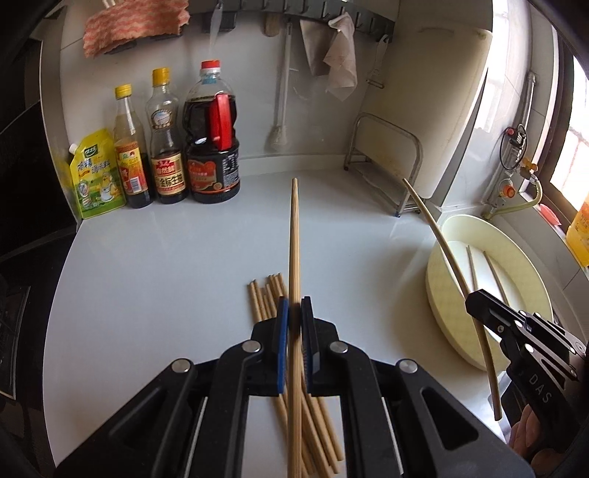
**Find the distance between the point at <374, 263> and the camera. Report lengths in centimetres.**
About 33.5 centimetres

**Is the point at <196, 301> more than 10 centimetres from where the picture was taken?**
Yes

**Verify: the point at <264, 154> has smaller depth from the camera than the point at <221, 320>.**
No

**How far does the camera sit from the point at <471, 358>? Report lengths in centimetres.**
About 19.5 centimetres

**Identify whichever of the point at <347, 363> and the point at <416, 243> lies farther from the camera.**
The point at <416, 243>

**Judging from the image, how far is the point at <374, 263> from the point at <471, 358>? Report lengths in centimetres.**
About 21.0 centimetres

